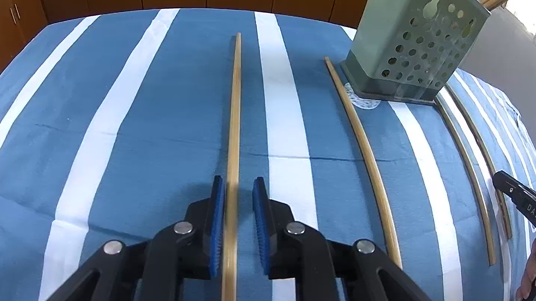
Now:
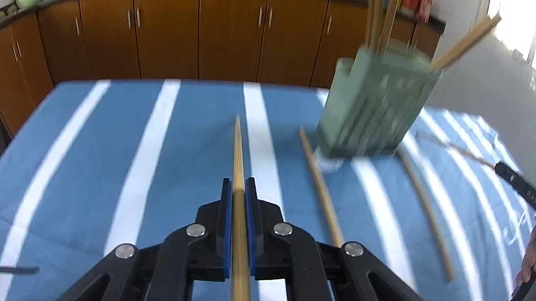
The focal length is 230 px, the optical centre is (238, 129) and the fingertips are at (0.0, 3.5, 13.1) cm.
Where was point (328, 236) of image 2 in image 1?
[371, 195]
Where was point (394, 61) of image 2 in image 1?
out of view
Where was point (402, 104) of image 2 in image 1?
[450, 37]
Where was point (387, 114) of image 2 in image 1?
[433, 47]
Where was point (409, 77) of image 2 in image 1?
[459, 6]
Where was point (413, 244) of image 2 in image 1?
[459, 217]
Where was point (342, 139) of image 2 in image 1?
[381, 69]
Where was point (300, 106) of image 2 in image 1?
[324, 37]
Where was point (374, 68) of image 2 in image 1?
out of view
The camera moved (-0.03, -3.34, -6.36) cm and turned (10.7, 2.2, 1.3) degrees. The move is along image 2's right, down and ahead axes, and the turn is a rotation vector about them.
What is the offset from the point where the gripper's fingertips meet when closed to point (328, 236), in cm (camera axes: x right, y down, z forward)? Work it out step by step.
In image 1: (371, 195)
Lens distortion: large, but it mostly cancels out here
Corrected for the turn = (371, 195) rotated by (-10.7, -2.2, -1.3) degrees = (371, 239)
Parallax in x = 371 - 328 = 43 px
Pixels from centre = 371 - 238 = 133 px
Depth = (focal length * move right - pixels from centre * move ahead) / parallax = (230 * (-0.03) - 133 * (-6.36)) / 43 = (-6.9 - (-845.88)) / 43 = 838.98 / 43 = 19.5 cm
Right of the camera ≈ 8.8 cm
Down from the camera ≈ 10.5 cm
Offset = (right, down, depth) - fingertips = (8.8, 10.5, 19.5) - (0.0, 3.5, 13.1) = (8.8, 7.0, 6.4) cm
Is that point where the fingertips would close? no
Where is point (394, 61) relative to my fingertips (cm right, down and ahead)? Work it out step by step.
In image 1: out of view, so can't triangulate
Estimated depth ≈ 17.5 cm
Right of the camera ≈ 14.8 cm
Down from the camera ≈ -6.5 cm
Offset = (right, down, depth) - fingertips = (14.8, -6.5, 17.5) - (0.0, 3.5, 13.1) = (14.8, -10.0, 4.4) cm
Is that point where the fingertips would close? no
